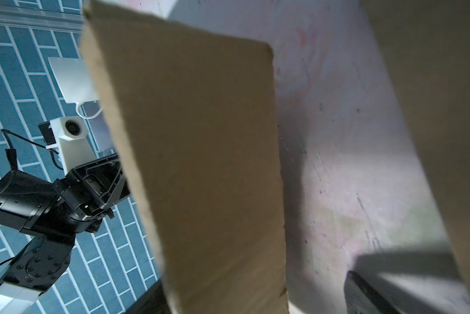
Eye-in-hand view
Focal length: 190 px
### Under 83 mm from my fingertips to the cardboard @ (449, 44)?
No

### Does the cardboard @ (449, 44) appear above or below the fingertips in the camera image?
Above

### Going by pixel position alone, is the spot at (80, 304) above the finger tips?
No

